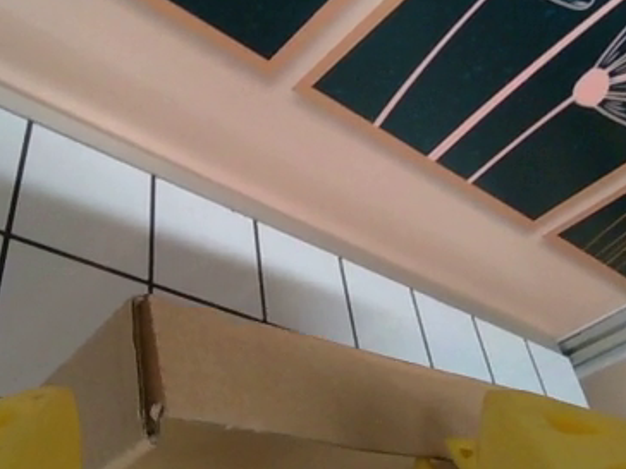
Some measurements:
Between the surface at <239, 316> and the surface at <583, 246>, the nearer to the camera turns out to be the surface at <239, 316>.
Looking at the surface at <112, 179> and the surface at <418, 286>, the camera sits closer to the surface at <112, 179>.
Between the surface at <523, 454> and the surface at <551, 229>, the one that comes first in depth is the surface at <523, 454>.
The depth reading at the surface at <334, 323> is 573 mm.
